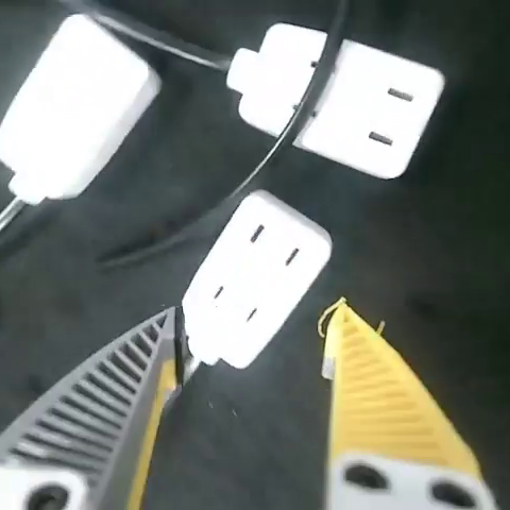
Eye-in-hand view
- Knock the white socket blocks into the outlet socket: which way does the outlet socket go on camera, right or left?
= right
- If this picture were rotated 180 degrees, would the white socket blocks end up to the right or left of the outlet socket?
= right
